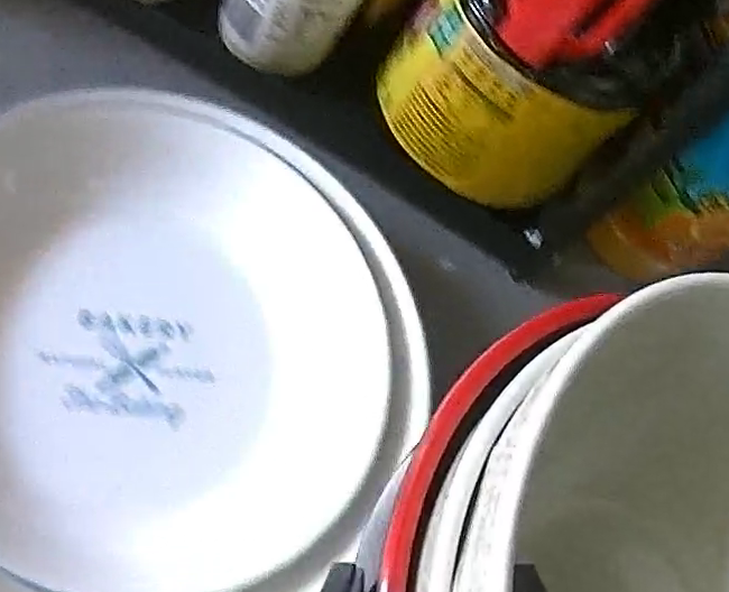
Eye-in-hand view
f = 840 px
How far from the camera would you say pixel (186, 151) is? Give it in millimeters. Leave out the unit.
Answer: 305
How far is pixel (186, 151) to pixel (692, 85)? Give it in millimeters. Leave out the unit.
Answer: 187
does pixel (255, 144) sit further than 170 mm away from the lens
Answer: Yes.
